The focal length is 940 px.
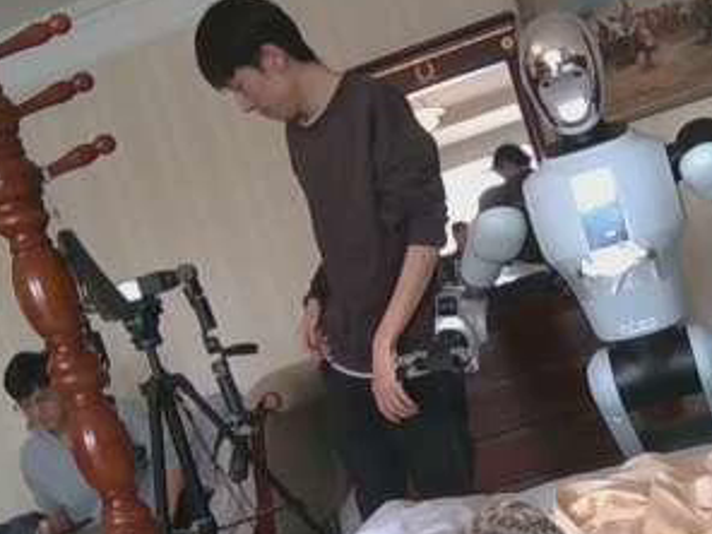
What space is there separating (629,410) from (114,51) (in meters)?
2.938

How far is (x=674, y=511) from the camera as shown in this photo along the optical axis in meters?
1.116

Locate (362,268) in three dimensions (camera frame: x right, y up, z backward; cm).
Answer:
(1.9, -0.6, -207.7)

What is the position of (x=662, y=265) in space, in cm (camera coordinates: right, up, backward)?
(57.6, 0.4, -172.1)

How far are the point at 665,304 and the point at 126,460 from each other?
3.309ft

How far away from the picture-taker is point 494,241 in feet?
6.069

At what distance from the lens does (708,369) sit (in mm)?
1776

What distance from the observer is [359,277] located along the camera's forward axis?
2.088 metres

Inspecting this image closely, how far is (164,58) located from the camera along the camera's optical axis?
4.027 metres

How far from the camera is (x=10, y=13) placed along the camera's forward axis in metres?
4.009

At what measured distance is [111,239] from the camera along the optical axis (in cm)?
415.4

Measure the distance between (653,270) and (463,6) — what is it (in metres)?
2.155

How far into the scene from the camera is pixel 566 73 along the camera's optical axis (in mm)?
1679

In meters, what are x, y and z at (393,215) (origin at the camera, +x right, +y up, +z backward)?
(0.084, 0.106, -2.021)

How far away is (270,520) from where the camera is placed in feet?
10.318

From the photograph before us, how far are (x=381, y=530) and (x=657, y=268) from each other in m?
0.701

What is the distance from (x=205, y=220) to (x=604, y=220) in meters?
2.530

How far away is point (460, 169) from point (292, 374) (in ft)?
3.295
